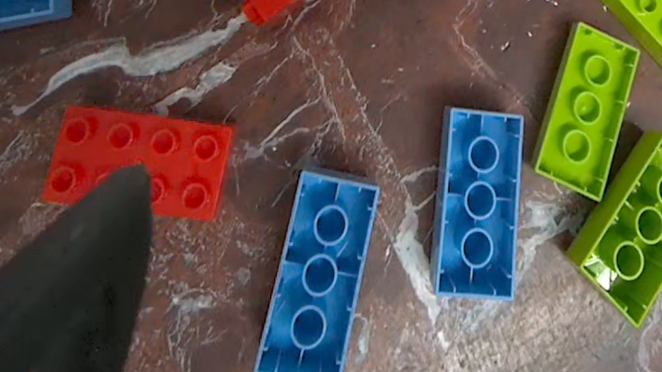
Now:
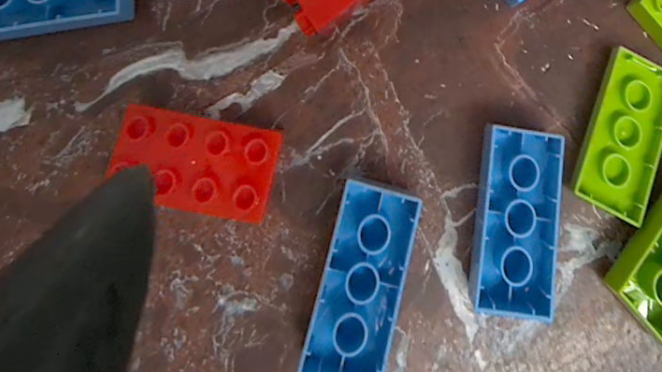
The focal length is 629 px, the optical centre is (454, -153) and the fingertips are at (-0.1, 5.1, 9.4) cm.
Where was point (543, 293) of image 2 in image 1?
[504, 272]
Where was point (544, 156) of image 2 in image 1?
[503, 137]
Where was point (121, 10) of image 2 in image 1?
[56, 8]
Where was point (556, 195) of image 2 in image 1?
[516, 175]
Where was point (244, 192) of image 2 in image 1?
[194, 190]
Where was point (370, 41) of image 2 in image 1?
[324, 28]
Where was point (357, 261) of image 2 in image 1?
[314, 252]
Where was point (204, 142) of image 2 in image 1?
[150, 141]
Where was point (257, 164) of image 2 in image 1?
[207, 160]
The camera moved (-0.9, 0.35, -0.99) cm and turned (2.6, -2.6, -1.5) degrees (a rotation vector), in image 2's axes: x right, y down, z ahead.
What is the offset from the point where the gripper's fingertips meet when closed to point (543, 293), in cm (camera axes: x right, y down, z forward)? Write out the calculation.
Same point in image 1: (504, 272)
Lens distortion: small
With the camera's turn undone = (504, 272) rotated by (-2.6, 2.6, 1.5) degrees = (523, 319)
Parallax in y = 319 − 293 = 26 px
Pixels from centre = 319 − (-153) = 472 px
Depth = (focal length × move down − pixels from centre × move ahead) ÷ parallax = (629 × 0.35 − 472 × (-0.99)) ÷ 26 = (220.15 − (-467.28)) ÷ 26 = 687.43 ÷ 26 = 26.4 cm
Right of the camera ≈ 3.8 cm
Down from the camera ≈ 17.5 cm
Offset = (right, down, depth) − fingertips = (3.8, 17.5, 26.4) − (-0.1, 5.1, 9.4) = (3.9, 12.4, 17.0) cm
Is that point where the fingertips would close? no
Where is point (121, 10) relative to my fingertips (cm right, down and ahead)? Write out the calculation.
Same point in image 1: (56, 8)
Lens distortion: small
With the camera's turn undone = (56, 8) rotated by (-2.6, 2.6, 1.5) degrees = (86, 24)
Parallax in x = 86 − 121 = -35 px
Pixels from centre = 86 − 454 = -368 px
Depth = (focal length × move right − pixels from centre × move ahead) ÷ parallax = (629 × (-0.9) − (-368) × (-0.99)) ÷ (-35) = (-566.1 − 364.32) ÷ (-35) = -930.42 ÷ (-35) = 26.6 cm
Right of the camera ≈ -14.1 cm
Down from the camera ≈ 6.5 cm
Offset = (right, down, depth) − fingertips = (-14.1, 6.5, 26.6) − (-0.1, 5.1, 9.4) = (-14.0, 1.4, 17.2) cm
Is that point where the fingertips would close? no
